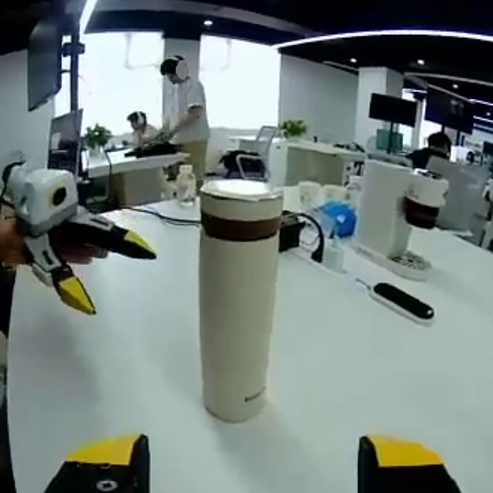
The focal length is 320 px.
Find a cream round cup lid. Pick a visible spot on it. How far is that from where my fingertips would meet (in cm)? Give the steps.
Where the fingertips would meet: pixel (276, 423), depth ≈ 12.8 cm
Cream round cup lid: pixel (244, 190), depth ≈ 21.6 cm
Ahead = object depth − fingertip depth = 21.6 − 12.8 = 8.8 cm
Right of the fingertips ≈ -1.6 cm
Down from the fingertips ≈ -12.9 cm
Total distance = √(ahead² + right² + down²) = √(8.8² + (-1.6)² + (-12.9)²) = 15.7 cm
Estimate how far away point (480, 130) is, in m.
4.84
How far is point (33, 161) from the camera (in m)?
3.26
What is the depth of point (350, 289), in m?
0.56
